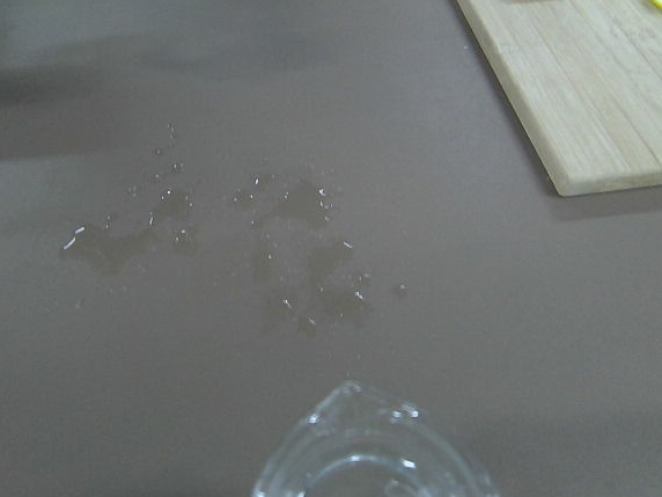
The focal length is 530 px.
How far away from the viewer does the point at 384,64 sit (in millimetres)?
449

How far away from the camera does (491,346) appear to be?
11.73 inches

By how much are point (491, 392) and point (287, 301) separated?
122mm

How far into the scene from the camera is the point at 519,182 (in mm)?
368

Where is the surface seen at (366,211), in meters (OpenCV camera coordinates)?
(0.023, -0.025, 0.356)

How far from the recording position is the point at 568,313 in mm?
309

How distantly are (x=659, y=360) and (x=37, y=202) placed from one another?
39.8 cm

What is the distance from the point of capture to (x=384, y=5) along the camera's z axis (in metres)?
0.503

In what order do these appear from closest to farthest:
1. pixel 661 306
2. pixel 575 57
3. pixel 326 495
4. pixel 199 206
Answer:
pixel 326 495
pixel 661 306
pixel 199 206
pixel 575 57

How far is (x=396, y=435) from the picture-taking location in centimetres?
27.1

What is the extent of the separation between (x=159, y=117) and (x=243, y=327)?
202mm

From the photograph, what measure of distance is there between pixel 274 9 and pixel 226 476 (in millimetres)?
415

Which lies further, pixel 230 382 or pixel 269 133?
pixel 269 133

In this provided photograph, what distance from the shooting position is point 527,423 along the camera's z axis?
27.3 centimetres

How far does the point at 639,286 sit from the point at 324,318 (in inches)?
7.31

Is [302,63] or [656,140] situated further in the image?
[302,63]

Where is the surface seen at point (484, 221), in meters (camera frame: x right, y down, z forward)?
(0.099, -0.017, 0.349)

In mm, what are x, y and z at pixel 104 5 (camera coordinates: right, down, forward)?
(-222, -239, 514)

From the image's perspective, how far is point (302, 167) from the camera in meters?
0.381

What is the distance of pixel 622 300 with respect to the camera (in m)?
0.313

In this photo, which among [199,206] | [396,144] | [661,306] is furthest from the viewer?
[396,144]

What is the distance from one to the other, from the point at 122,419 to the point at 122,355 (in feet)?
0.122
